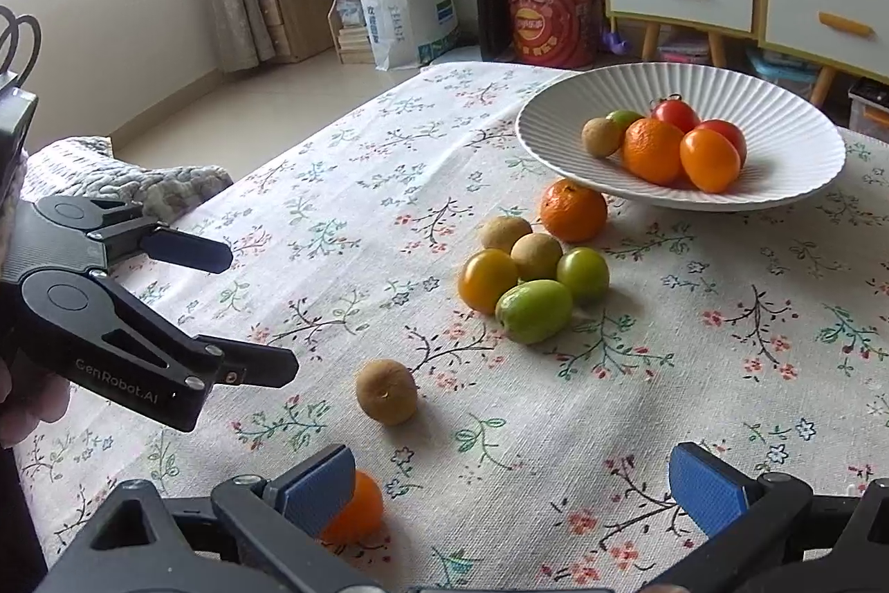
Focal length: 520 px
The brown fruit @ [383, 385] measures 2.5 cm across.
The real width of the green fruit @ [533, 310] is roughly 3.3 cm.
Seen from the camera, the brown fruit @ [383, 385] lies at a depth of 20.4 cm.
The white ribbed plate @ [794, 151] has a depth from the camera of 28.1 cm.
